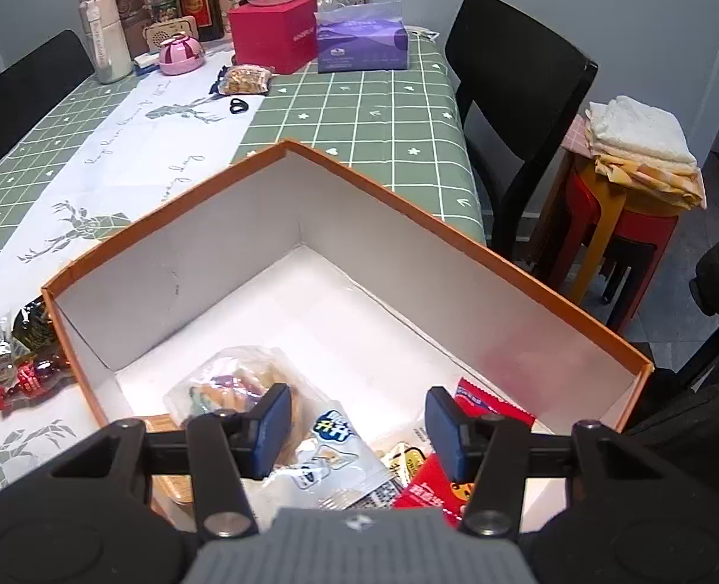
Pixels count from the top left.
Can you see the red packet? True or false? -> True
Point to the purple tissue pack. -> [364, 38]
What depth would a depth sensor at the camera report for pixel [620, 312], in cm? -> Around 98.7 cm
Where in the image do you see a red box, and how far from the camera (in cm)? -> [275, 35], 62.7 cm
